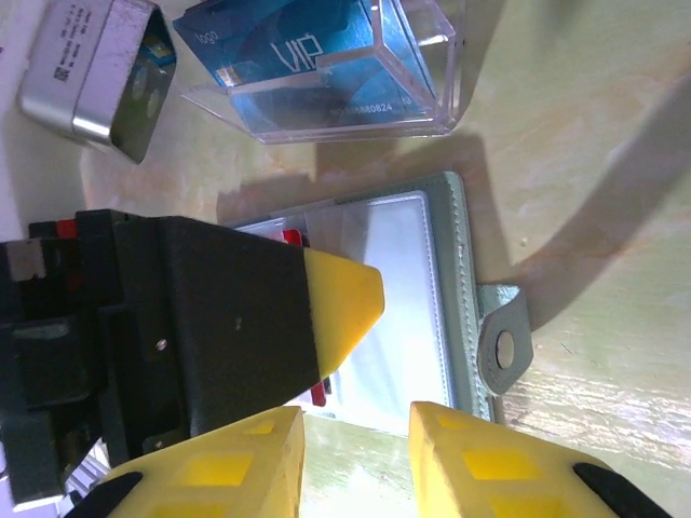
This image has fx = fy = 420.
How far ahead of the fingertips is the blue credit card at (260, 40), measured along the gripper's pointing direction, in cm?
approx. 9.8 centimetres
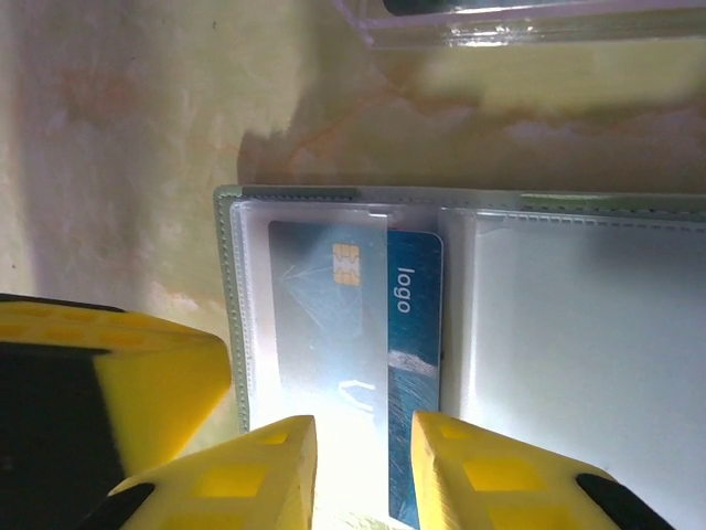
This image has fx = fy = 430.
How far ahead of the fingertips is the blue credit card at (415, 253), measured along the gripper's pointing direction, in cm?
approx. 2.9 centimetres
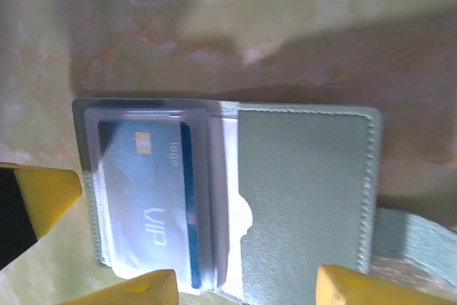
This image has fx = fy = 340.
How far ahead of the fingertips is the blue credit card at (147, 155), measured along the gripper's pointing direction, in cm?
approx. 8.1 centimetres
